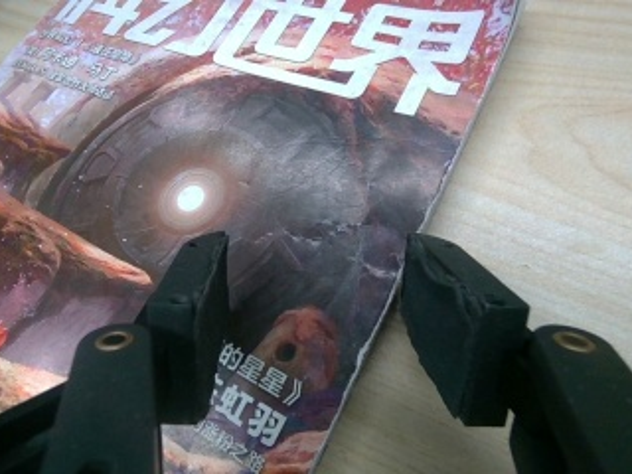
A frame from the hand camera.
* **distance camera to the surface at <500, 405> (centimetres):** 7
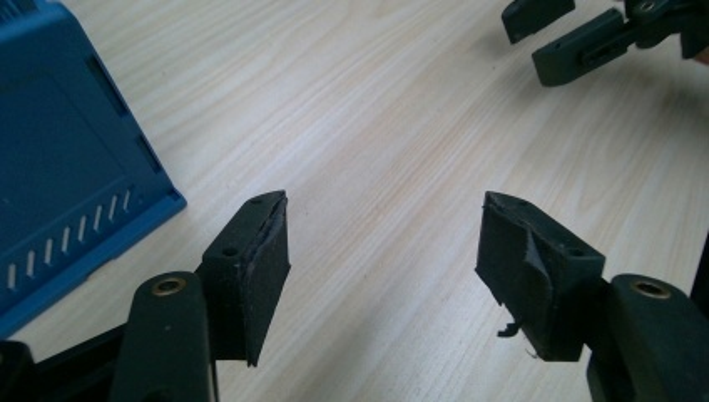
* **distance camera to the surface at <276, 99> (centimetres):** 21
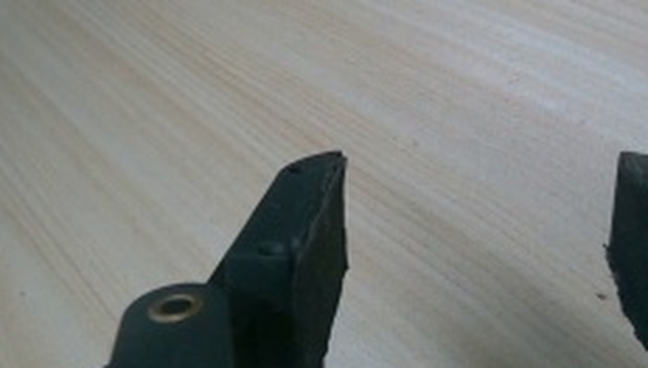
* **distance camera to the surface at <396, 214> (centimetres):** 15
